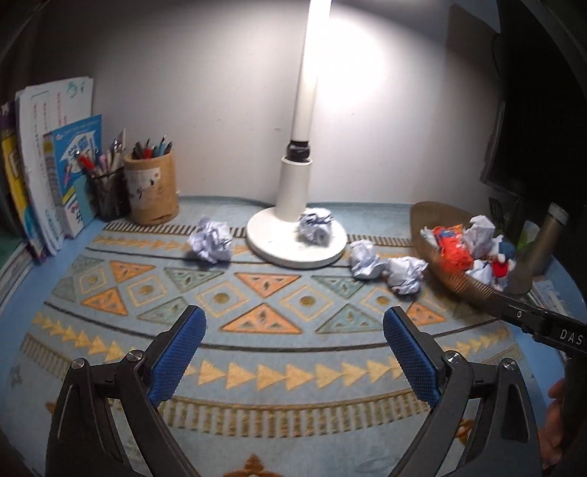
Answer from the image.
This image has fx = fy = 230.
Pixel column 323, row 200 has a depth from the camera of 45.2 cm.
In this image, the depth of pixel column 313, row 270 is roughly 31.3 cm.
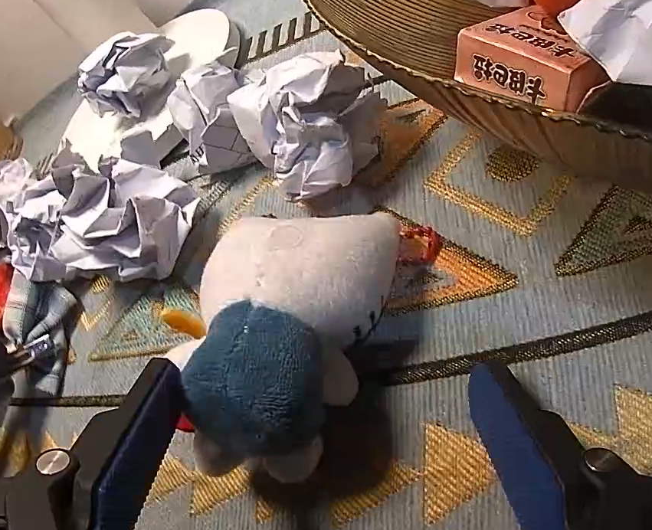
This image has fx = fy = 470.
Pixel column 99, row 462 has a depth from the camera of 7.4 cm.
In this image, the depth of pixel column 160, row 210 is roughly 18.0 cm.
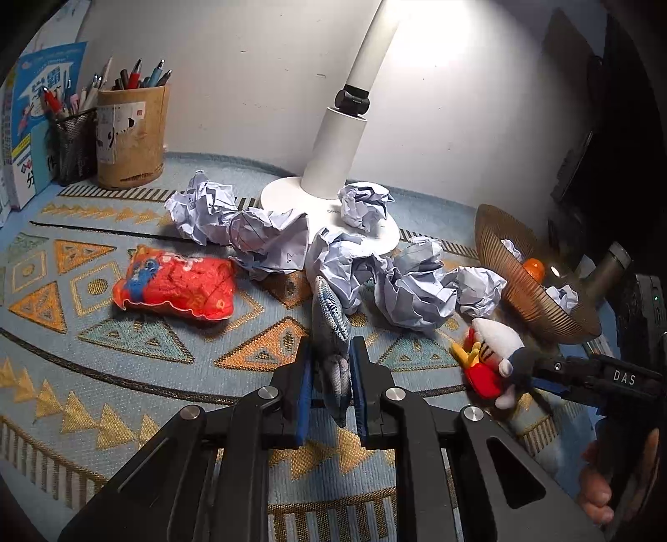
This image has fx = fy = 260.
Pixel column 379, row 362 has a depth from the camera of 16.9 cm.
In this image, the depth of pixel column 194, row 205 is roughly 17.7 cm.
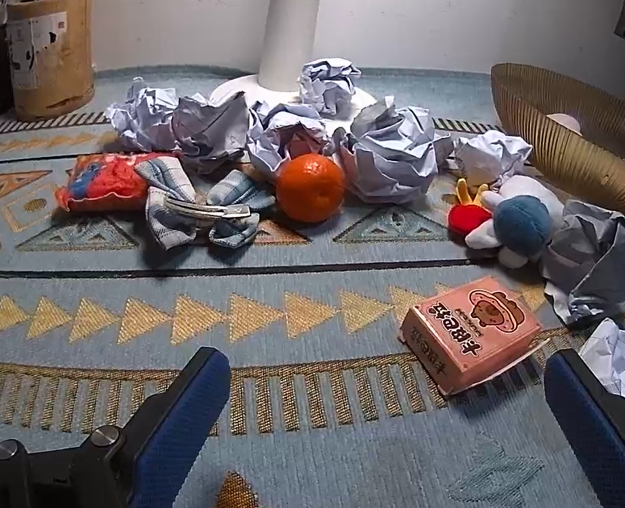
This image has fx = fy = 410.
Pixel column 469, row 501 has a depth from the camera of 12.5 cm.
In this image, the depth of pixel column 396, row 455 is roughly 14.1 cm.
